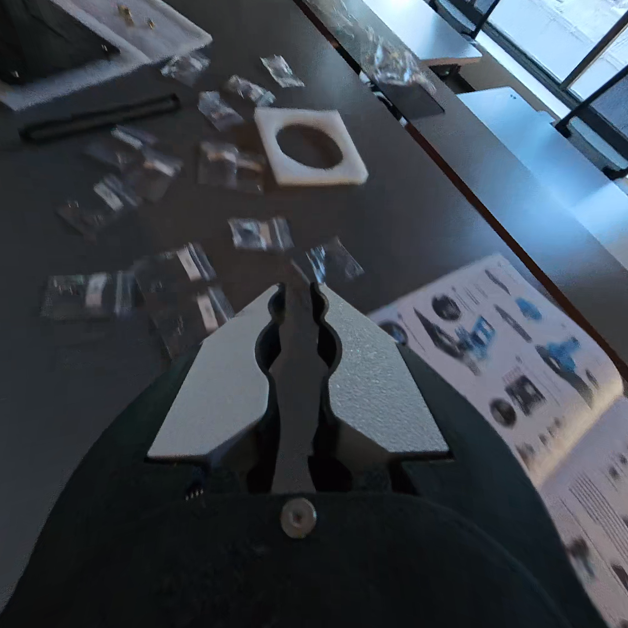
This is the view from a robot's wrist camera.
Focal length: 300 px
Q1. What is the distance between the camera and the open booklet seen at x=515, y=360, in centimetres? Just the number.
A1. 31.2

Q2. Would the foam square seen at x=309, y=146 be farther from the viewpoint than the spot at x=421, y=369?
A2. Yes.

Q3. Not the pixel distance, the real one: how far is the foam square seen at x=309, y=146 from the open booklet seen at x=515, y=360, in centimetres? Just the number.
A3. 34.6

Q4. distance from camera to the spot at x=138, y=251, in centimetres? Just the number.
A4. 25.9

Q5. What's the distance from my viewpoint to the spot at x=175, y=48, in centimetres? Just the number.
A5. 38.8

Q6. Which object, the spot at x=563, y=27 or the spot at x=69, y=309, has more distance to the camera?
A6. spot at x=563, y=27

Q7. I'd like the distance from the camera to the spot at x=541, y=405. In centimetres, please. Just the number.
A7. 29.3

